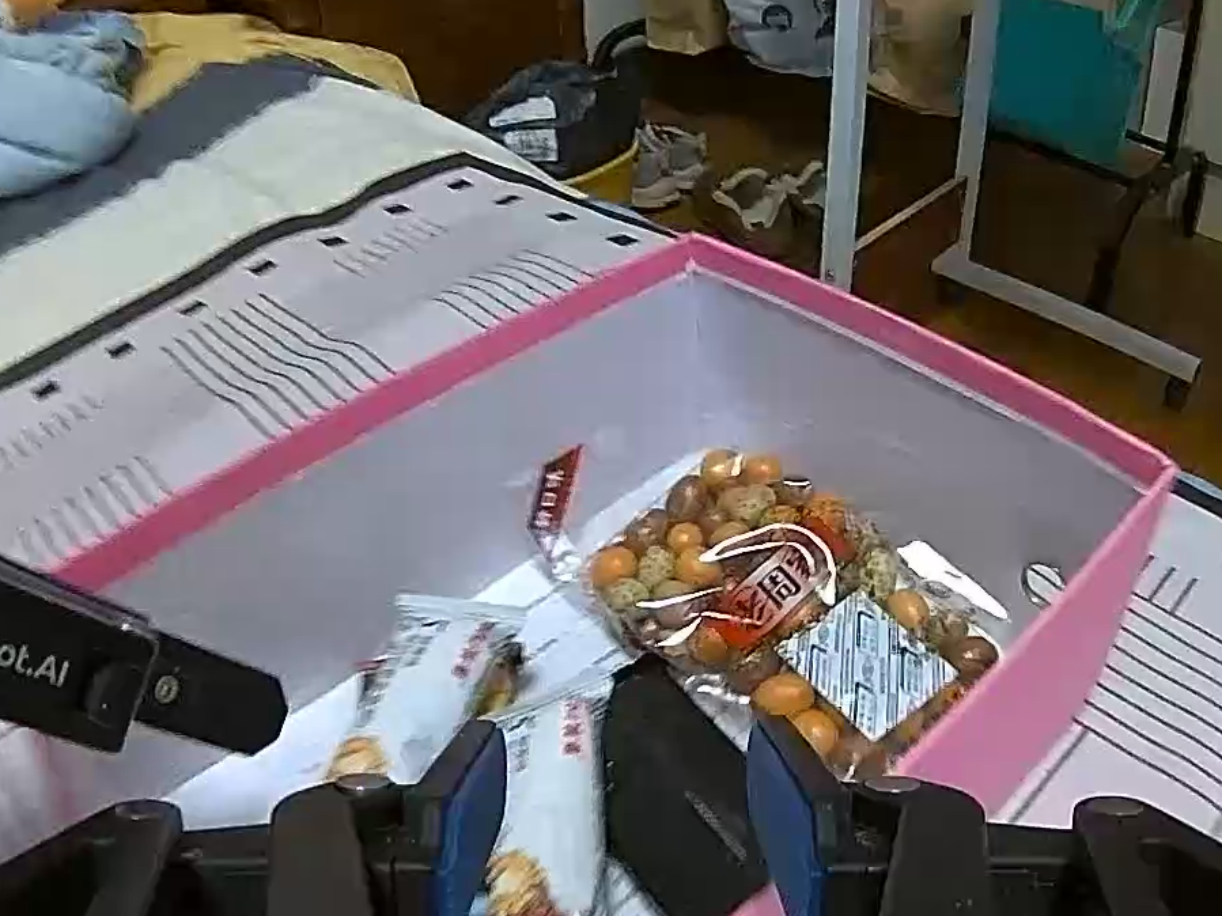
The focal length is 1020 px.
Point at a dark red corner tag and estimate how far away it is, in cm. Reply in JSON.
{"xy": [557, 477], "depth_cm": 38.3}
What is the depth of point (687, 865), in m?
0.273
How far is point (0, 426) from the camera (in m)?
0.506
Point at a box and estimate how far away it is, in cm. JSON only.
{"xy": [693, 343], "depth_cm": 39.7}
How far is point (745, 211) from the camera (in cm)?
142.6
